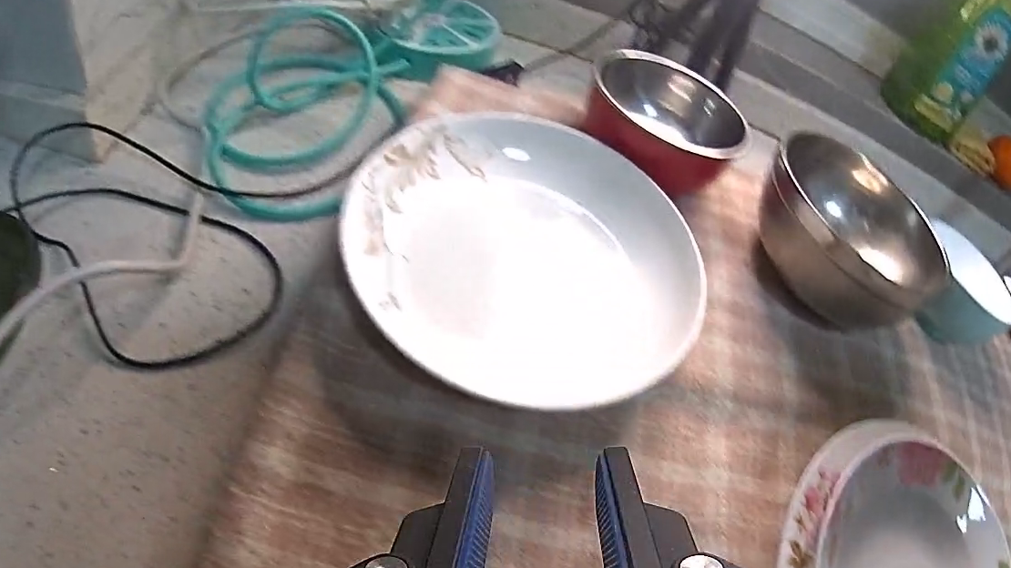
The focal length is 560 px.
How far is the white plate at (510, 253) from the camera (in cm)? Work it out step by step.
Physical size ≈ 17.9 cm
Edges: (341, 210), (703, 312)
Size in the image = sqrt((703 - 341)^2 + (312 - 210)^2) = 376 px
Distance = focal length * physical size / size in the image = 560 * 17.9 / 376 = 26.7 cm
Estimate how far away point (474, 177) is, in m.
0.307
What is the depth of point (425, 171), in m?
0.291
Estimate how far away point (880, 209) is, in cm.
35.3
